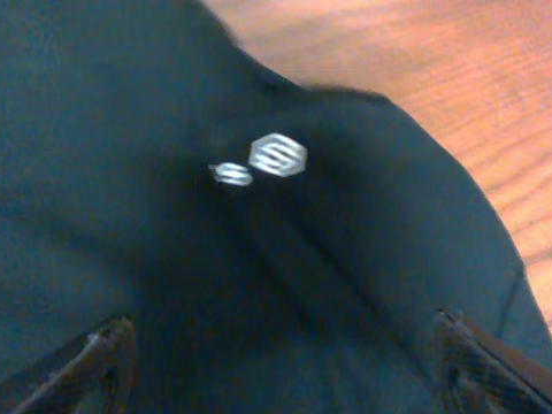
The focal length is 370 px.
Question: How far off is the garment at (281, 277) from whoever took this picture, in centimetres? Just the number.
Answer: 15.8

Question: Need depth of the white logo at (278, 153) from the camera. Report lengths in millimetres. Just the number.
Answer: 167

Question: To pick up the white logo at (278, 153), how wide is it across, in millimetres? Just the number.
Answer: 25

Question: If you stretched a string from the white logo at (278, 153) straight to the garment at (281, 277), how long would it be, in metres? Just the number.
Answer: 0.055

